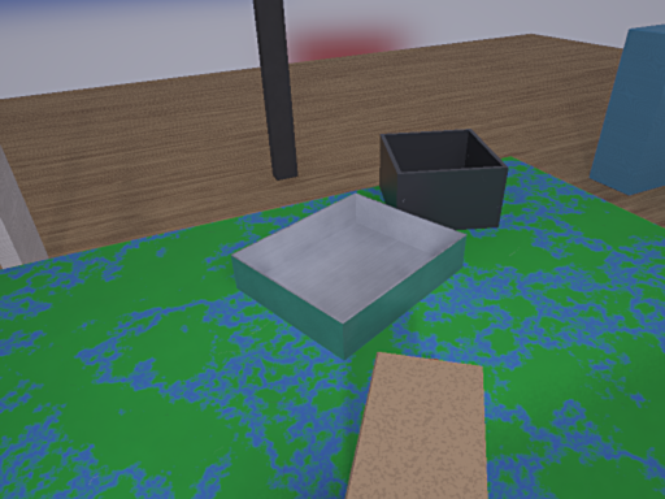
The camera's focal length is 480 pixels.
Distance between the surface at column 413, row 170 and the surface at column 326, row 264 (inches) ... 9.2 in
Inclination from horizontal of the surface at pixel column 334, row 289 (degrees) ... 0°
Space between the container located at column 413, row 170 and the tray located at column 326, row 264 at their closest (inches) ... 0.4 in
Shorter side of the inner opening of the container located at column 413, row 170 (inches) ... 4.5 in
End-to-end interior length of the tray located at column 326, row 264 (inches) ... 7.0 in
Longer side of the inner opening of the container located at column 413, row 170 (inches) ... 5.0 in
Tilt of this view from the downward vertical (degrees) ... 58°
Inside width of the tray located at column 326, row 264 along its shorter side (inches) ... 5.9 in
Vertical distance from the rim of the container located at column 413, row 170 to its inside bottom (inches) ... 2.8 in
